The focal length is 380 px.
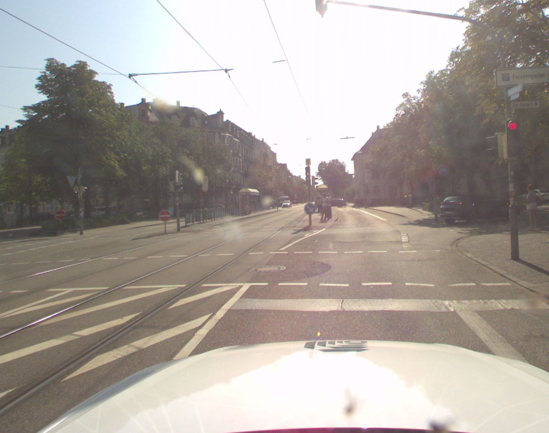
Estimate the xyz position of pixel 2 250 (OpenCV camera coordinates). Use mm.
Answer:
(-11100, 1359, 18090)

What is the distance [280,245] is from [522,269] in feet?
24.1

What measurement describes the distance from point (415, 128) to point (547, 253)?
22.4 meters

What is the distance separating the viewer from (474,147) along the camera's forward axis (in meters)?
24.7

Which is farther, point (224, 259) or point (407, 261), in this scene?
point (224, 259)

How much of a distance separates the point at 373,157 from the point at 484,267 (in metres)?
64.6

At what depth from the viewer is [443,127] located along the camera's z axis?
28.5m

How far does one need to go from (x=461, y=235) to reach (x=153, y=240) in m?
12.9

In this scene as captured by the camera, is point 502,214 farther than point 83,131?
No

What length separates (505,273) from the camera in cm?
682

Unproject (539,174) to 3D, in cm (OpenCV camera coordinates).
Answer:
(3406, -521, 4464)

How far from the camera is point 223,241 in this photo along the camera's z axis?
15.6m

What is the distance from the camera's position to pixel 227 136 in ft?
260

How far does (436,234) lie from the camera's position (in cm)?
1393

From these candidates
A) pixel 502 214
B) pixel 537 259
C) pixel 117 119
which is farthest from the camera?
pixel 117 119

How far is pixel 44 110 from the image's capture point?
30624mm

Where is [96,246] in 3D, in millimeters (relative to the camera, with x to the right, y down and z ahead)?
(-7053, 1154, 17054)

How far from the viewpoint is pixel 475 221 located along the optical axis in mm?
18368

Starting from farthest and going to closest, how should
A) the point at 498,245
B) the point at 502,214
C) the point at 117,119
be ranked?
the point at 117,119 > the point at 502,214 > the point at 498,245

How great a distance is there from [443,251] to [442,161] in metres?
19.2

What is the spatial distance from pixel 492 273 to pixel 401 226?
11.4 meters

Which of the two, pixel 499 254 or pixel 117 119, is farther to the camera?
pixel 117 119

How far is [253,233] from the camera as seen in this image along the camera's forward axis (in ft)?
59.9
